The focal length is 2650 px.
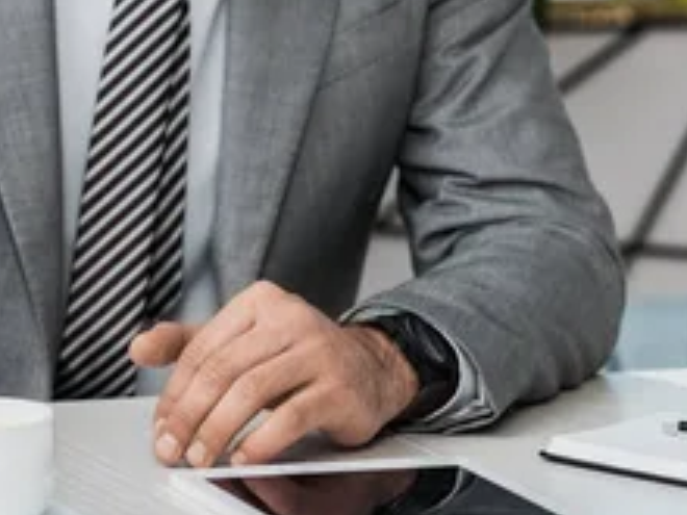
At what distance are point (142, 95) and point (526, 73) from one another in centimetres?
29

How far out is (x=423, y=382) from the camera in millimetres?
1571

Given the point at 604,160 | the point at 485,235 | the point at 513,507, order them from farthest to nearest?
the point at 604,160, the point at 485,235, the point at 513,507

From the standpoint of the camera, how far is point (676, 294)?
3.47 metres

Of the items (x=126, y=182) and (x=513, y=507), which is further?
(x=126, y=182)

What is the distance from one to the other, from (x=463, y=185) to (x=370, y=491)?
2.01 ft

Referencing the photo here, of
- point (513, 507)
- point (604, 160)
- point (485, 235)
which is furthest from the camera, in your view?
point (604, 160)

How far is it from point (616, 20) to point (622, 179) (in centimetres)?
21

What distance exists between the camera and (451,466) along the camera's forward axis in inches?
56.0

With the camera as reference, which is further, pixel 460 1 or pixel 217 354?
pixel 460 1

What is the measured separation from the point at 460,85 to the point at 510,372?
0.42m

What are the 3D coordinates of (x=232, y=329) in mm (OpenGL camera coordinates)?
(-62, -40, -1490)

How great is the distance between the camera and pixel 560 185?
75.0 inches

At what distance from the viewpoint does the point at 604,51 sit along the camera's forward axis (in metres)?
3.35

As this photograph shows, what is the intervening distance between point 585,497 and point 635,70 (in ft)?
6.62

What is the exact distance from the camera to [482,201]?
192 centimetres

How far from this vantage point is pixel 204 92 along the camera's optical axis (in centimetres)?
196

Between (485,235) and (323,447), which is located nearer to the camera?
(323,447)

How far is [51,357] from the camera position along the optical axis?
189 centimetres

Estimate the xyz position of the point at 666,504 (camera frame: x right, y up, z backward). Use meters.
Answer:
(0.17, -0.13, -1.37)

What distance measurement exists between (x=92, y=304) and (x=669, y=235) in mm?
1640

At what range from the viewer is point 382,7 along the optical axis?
198 centimetres

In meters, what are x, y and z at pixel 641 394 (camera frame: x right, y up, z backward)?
(0.19, -0.09, -1.69)
